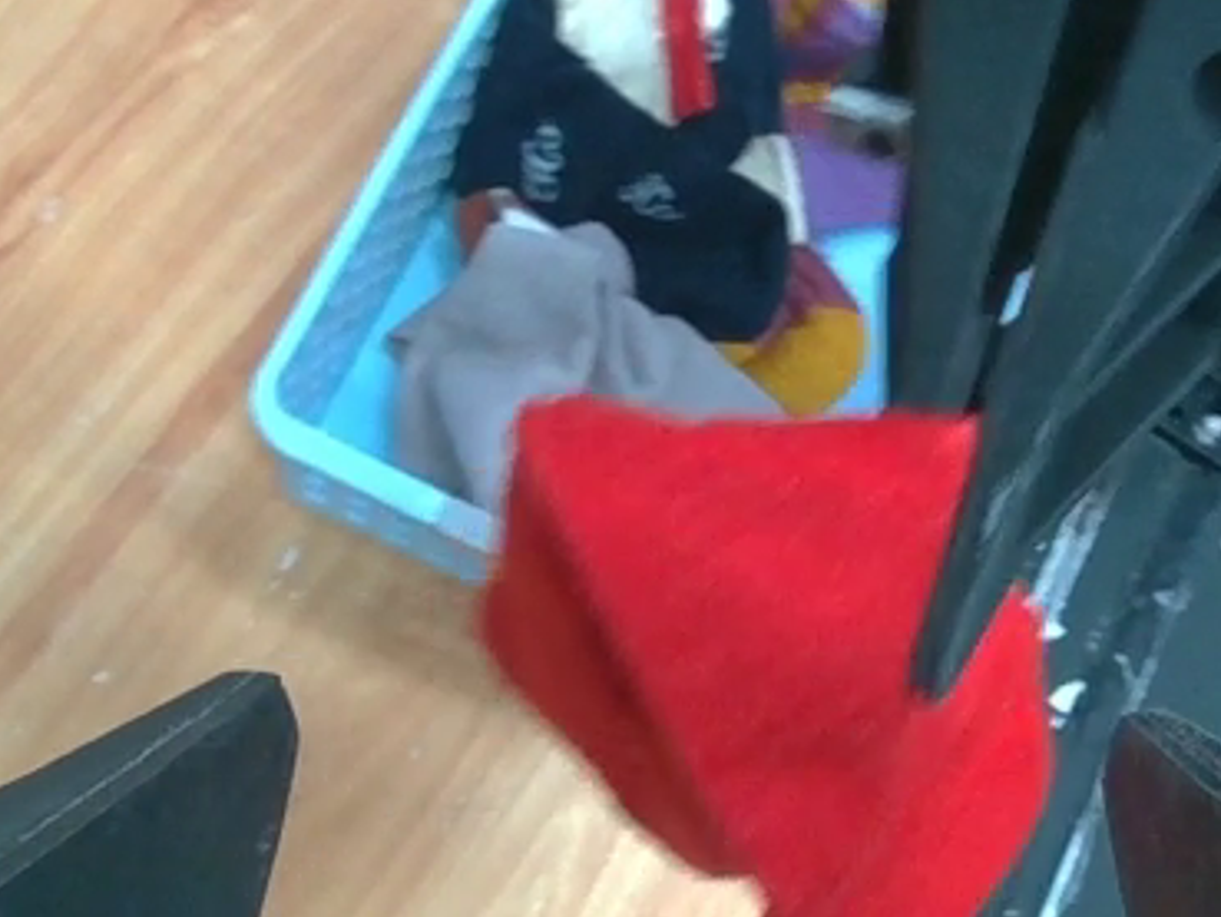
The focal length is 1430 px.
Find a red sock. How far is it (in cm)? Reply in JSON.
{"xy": [726, 544], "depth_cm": 17.5}
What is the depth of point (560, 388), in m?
0.491
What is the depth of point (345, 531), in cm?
49.2
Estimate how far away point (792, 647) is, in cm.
17.6
